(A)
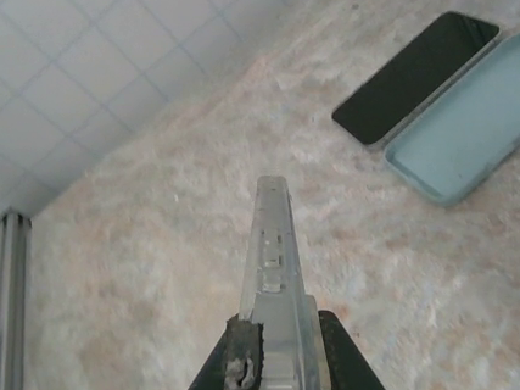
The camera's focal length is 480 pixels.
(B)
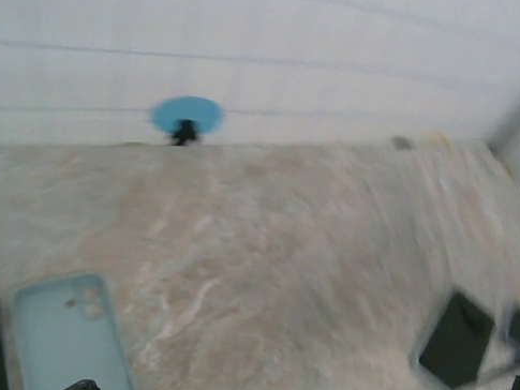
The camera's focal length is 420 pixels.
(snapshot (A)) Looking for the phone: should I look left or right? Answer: right
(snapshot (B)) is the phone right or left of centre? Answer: right
